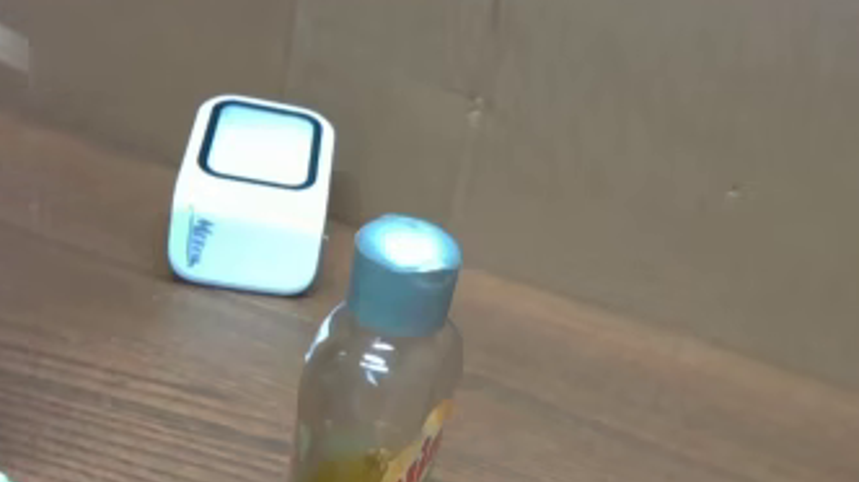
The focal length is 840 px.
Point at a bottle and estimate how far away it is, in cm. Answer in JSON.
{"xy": [384, 356], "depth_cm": 23.9}
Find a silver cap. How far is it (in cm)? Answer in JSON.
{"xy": [407, 255], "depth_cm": 23.4}
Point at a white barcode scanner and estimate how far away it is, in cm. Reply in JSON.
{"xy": [252, 187], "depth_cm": 51.0}
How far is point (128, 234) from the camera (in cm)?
55.3
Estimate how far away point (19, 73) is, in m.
0.686
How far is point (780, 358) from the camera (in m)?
0.630
